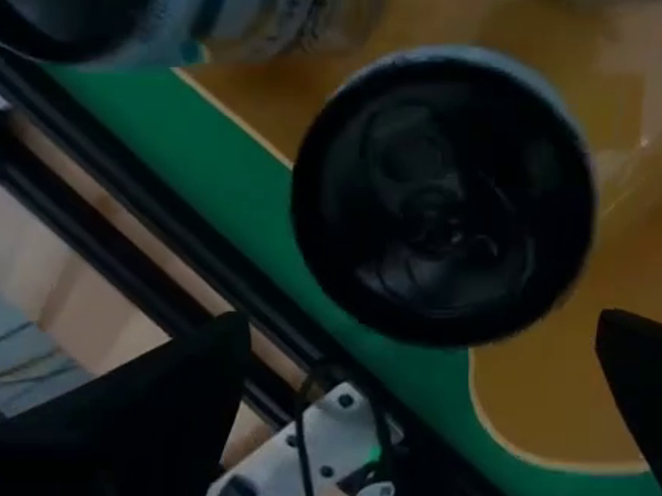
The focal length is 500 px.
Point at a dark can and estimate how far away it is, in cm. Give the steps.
Pixel: (446, 196)
Edge pixels: (443, 48), (443, 345)
Size in pixels = 345 - 48 = 297 px
Physical size ≈ 5.3 cm
Depth = focal length · physical size / size in pixels = 500 · 5.3 / 297 = 8.9 cm
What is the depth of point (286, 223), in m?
0.27
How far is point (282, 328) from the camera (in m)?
0.28
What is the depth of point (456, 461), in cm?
29.0
